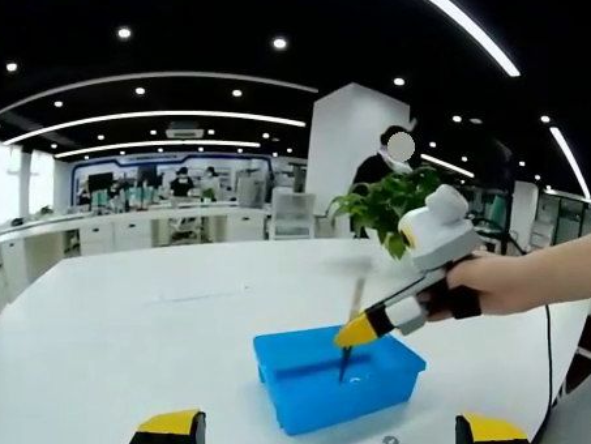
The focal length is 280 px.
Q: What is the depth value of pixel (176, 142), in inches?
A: Maybe 188.4 inches.
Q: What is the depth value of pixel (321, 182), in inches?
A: Maybe 137.1 inches.
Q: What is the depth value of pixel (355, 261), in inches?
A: Maybe 36.1 inches.
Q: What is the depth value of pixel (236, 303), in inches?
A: Maybe 20.6 inches.
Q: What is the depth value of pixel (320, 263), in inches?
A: Maybe 34.5 inches.
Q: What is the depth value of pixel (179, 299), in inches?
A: Maybe 20.7 inches.
